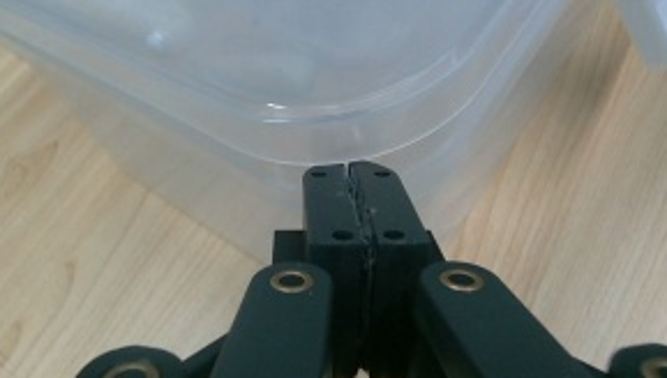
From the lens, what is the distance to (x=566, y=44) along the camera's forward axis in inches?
10.13

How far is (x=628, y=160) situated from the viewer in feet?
0.717

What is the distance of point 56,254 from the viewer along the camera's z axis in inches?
8.86

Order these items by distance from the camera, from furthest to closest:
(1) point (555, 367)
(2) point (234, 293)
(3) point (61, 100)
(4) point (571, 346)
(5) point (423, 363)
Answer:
(3) point (61, 100), (2) point (234, 293), (4) point (571, 346), (5) point (423, 363), (1) point (555, 367)

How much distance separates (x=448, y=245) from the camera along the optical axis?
0.207 metres

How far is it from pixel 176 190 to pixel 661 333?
0.654ft

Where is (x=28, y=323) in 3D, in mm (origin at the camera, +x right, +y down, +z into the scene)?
(-132, 59, 208)

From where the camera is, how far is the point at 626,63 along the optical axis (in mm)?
247

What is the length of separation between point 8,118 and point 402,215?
0.893 ft

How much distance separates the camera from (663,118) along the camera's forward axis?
0.228 meters

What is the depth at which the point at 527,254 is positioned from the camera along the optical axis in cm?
20.1

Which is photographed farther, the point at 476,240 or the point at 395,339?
the point at 476,240

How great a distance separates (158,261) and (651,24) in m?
0.206

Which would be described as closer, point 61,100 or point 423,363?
point 423,363

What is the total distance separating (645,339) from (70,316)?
225 millimetres

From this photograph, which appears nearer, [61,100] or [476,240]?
[476,240]

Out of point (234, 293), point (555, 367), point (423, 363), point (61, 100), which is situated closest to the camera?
point (555, 367)

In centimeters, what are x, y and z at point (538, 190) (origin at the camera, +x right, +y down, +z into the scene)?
(8.6, 0.1, 21.6)

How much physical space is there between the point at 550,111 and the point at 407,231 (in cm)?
17.5

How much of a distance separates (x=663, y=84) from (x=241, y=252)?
0.207 metres

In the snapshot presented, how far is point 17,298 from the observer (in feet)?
0.706

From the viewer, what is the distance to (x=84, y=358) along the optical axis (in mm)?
197

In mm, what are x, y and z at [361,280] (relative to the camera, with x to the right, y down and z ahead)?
(5, 16, 89)
